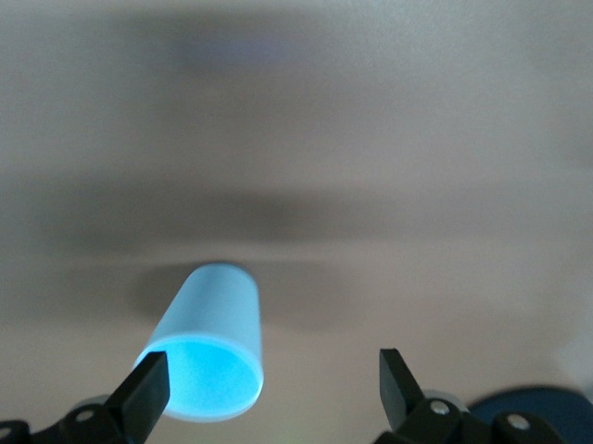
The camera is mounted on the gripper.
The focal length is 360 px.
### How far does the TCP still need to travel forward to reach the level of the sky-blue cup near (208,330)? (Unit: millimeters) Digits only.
38

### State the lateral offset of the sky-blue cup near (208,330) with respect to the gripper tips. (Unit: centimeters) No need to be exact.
left by 4

